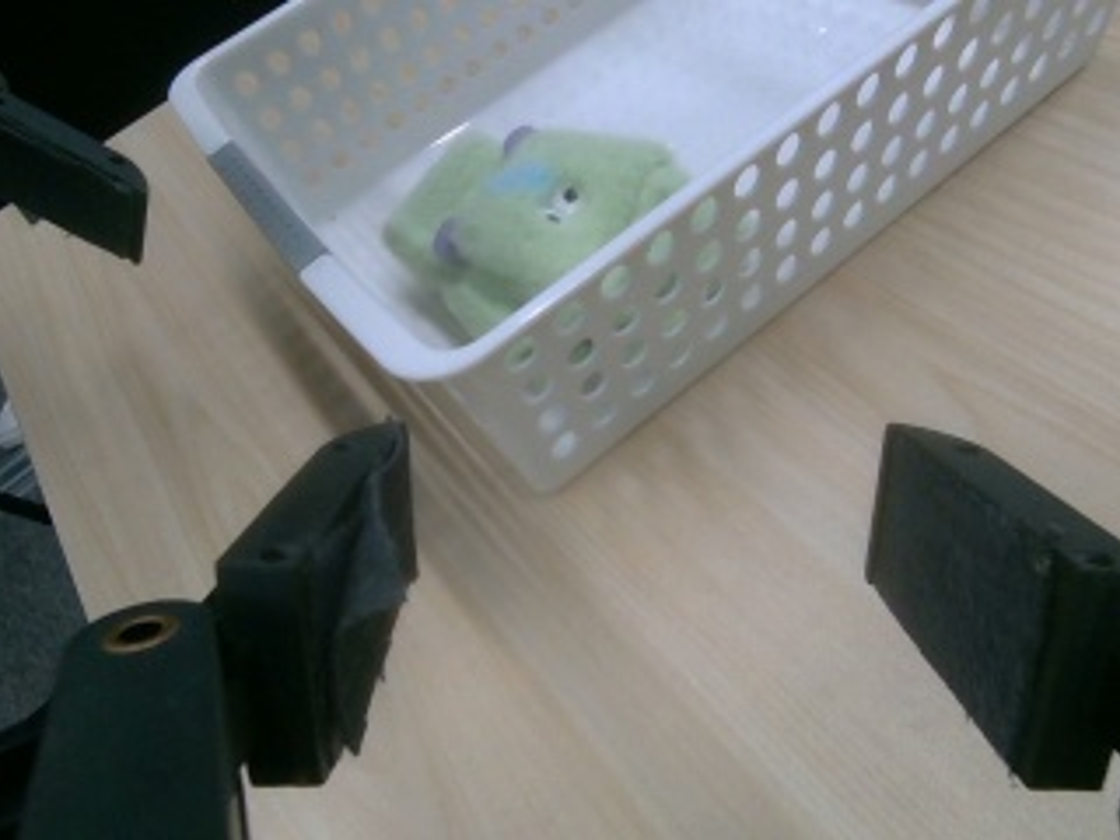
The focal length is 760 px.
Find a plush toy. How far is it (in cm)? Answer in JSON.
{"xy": [519, 201], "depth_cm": 24.3}
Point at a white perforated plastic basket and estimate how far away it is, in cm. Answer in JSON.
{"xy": [824, 103], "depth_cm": 19.2}
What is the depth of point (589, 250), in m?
0.233
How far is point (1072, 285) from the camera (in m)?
0.234
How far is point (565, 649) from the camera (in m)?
0.215
